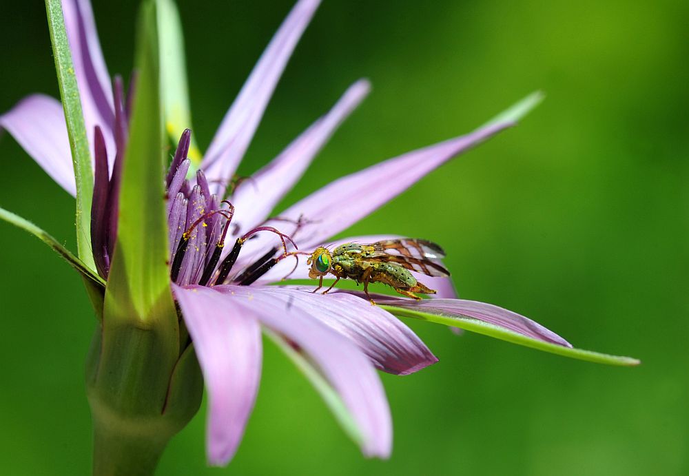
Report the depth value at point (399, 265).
The camera is 6.0 cm from point (399, 265).

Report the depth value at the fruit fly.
The camera is 5.9 cm from the fruit fly.

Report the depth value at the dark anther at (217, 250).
The camera is 6.0 cm from the dark anther at (217, 250).

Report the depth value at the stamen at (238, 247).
The camera is 6.1 cm from the stamen at (238, 247).

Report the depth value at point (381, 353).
The camera is 5.3 cm from point (381, 353).

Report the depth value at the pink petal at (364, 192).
The camera is 6.6 cm from the pink petal at (364, 192).

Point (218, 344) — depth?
Estimated at 4.6 cm.

